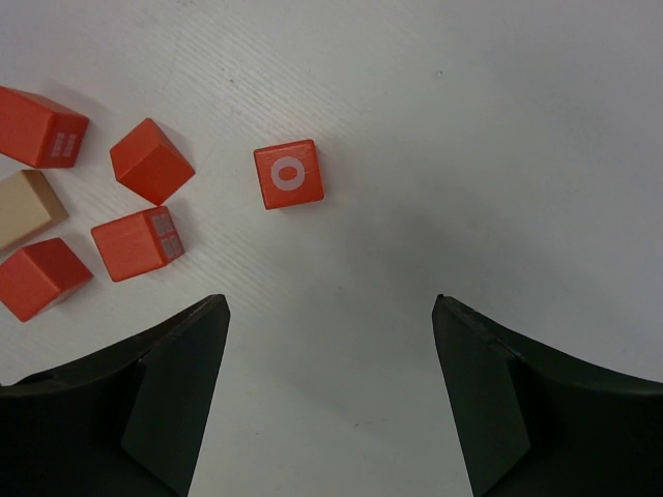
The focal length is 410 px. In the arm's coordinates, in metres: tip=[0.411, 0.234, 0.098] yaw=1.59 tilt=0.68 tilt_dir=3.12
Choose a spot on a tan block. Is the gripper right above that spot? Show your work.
Tan block: at (31, 207)
Where the gripper would land: (325, 257)
Error right in the picture ≈ -0.154 m
Error up in the picture ≈ 0.032 m
Picture right, in the arm's axes = (cos(yaw), sin(yaw)) = (cos(1.59), sin(1.59)) = (-0.019, 1.000)
Picture up, in the arm's axes = (-sin(yaw), cos(yaw)) = (-1.000, -0.019)
Move = error right × picture right + error up × picture up = -0.154 × (-0.019, 1.000) + 0.032 × (-1.000, -0.019) = (-0.029, -0.155) m
New position = tip + move = (0.411, 0.234) + (-0.029, -0.155) = (0.382, 0.079) m
Distance to move = √((-0.029)² + (-0.155)²) = 0.158 m
Lined up (within 0.02 m)? 0.158 ≥ 0.02, so no
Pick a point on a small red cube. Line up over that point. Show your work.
Small red cube: at (137, 243)
Where the gripper would land: (325, 257)
Error right in the picture ≈ -0.094 m
Error up in the picture ≈ 0.015 m
Picture right, in the arm's axes = (cos(yaw), sin(yaw)) = (cos(1.59), sin(1.59)) = (-0.019, 1.000)
Picture up, in the arm's axes = (-sin(yaw), cos(yaw)) = (-1.000, -0.019)
Move = error right × picture right + error up × picture up = -0.094 × (-0.019, 1.000) + 0.015 × (-1.000, -0.019) = (-0.013, -0.094) m
New position = tip + move = (0.411, 0.234) + (-0.013, -0.094) = (0.398, 0.140) m
Distance to move = √((-0.013)² + (-0.094)²) = 0.095 m
Lined up to begin with (within 0.02 m)? 0.095 ≥ 0.02, so no
